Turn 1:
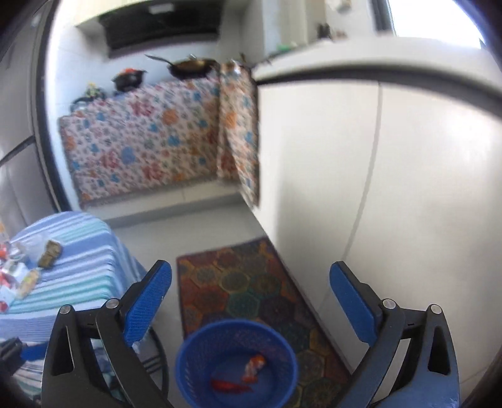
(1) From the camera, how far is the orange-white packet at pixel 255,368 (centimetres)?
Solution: 40.7 cm, roughly.
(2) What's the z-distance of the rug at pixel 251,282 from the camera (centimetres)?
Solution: 77.2 cm.
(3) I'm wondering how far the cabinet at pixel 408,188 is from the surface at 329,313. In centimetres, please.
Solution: Somewhere around 42.6 cm.
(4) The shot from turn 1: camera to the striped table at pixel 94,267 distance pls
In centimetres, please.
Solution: The camera is 25.7 cm from the striped table at pixel 94,267.
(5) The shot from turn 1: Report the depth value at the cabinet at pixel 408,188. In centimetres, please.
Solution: Roughly 21.7 cm from the viewpoint.
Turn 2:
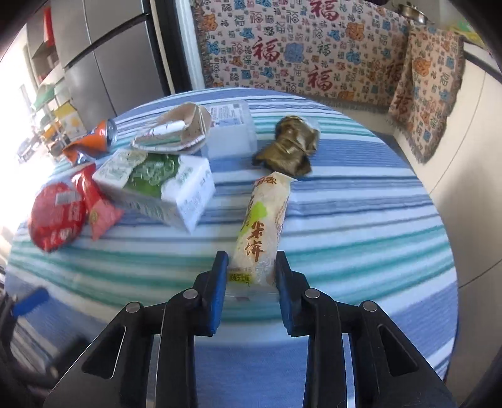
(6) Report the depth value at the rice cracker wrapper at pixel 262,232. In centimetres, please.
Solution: 11.5 cm, roughly.
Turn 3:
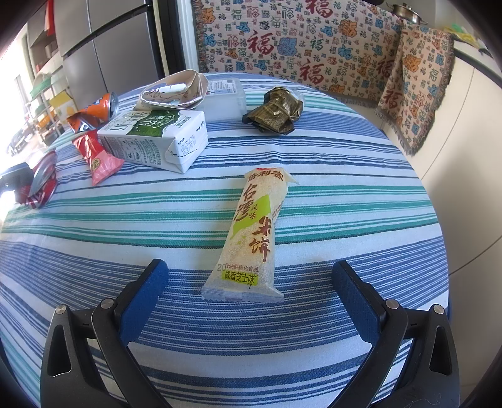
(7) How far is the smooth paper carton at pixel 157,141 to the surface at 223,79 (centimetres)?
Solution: Around 16.6 cm, point to point.
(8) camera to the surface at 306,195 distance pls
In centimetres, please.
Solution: Depth: 14.6 cm.
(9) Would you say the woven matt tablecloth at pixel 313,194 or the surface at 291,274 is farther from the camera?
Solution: The woven matt tablecloth at pixel 313,194 lies farther out.
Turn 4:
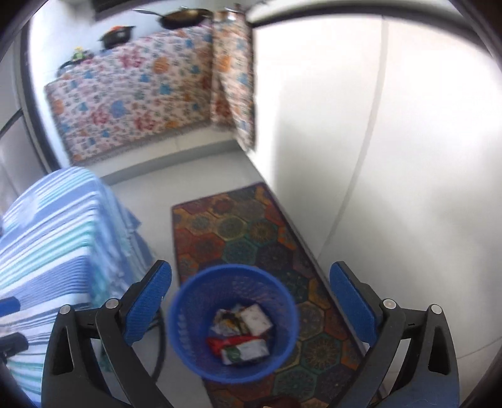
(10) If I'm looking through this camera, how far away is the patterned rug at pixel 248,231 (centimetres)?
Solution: That's 76.4 cm.
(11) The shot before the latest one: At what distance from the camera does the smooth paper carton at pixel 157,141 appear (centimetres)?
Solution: Maybe 13.6 cm.
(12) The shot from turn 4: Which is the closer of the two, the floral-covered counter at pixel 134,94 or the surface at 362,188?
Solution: The surface at 362,188 is the nearer one.
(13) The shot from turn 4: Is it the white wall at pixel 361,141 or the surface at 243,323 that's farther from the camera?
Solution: The surface at 243,323 is further away.
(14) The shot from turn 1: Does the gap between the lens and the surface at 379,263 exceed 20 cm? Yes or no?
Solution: yes
